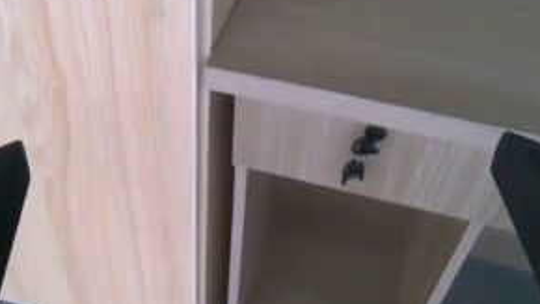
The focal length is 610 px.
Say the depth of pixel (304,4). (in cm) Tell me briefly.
63.5 cm, roughly.
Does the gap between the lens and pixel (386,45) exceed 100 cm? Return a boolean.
False
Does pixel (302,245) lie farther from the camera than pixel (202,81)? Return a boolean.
True
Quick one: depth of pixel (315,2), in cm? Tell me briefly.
64.0 cm from the camera.
